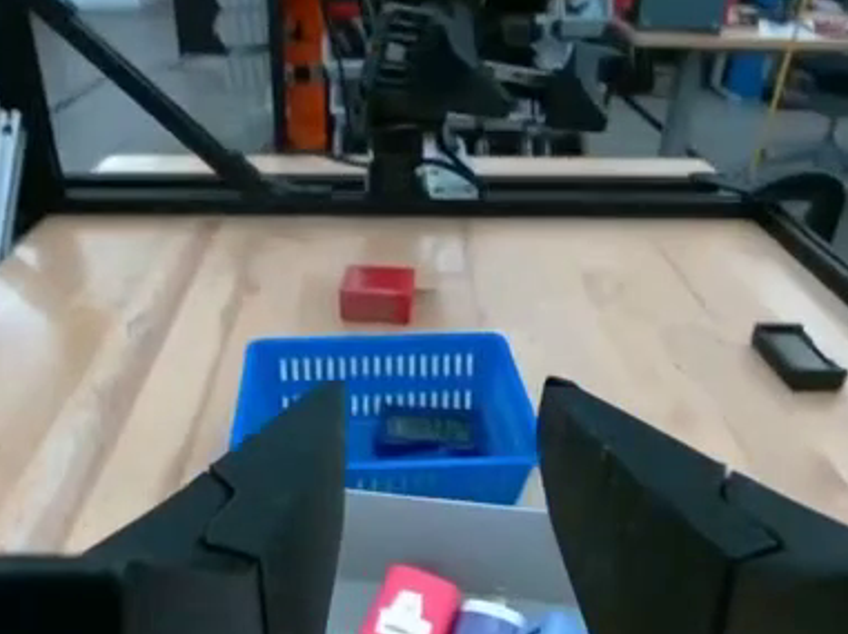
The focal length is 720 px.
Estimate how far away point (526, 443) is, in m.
0.35
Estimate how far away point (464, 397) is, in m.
0.43
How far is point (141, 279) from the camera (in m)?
0.60
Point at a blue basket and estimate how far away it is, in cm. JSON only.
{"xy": [428, 370], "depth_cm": 42.6}
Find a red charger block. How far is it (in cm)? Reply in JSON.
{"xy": [375, 292], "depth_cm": 52.7}
